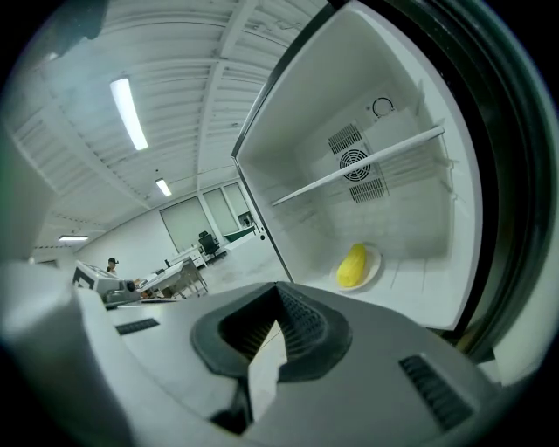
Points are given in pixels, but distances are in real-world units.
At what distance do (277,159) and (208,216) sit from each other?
4.45 metres

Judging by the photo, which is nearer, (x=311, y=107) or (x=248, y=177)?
(x=311, y=107)

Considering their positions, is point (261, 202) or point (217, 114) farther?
point (217, 114)

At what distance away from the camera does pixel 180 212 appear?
12.833ft

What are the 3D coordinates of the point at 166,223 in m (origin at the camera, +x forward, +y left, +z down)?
(3.705, 3.858, 0.049)

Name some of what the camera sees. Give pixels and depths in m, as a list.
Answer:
- corn [351, 264]: 0.270 m

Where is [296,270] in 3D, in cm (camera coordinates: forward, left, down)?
(37.6, -5.3, 14.5)

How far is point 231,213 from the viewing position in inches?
171.84

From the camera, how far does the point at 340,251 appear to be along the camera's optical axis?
1.403 ft

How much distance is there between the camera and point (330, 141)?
318 millimetres

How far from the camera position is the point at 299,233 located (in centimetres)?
39.7

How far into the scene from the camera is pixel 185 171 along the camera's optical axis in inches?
120.53

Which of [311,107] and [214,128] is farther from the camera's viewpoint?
[214,128]

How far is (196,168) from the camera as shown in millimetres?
3281

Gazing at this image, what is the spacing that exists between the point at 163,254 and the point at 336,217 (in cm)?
520.5

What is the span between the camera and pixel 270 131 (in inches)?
10.00

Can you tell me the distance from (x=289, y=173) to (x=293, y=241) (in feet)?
0.71

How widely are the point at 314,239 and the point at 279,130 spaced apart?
336 millimetres
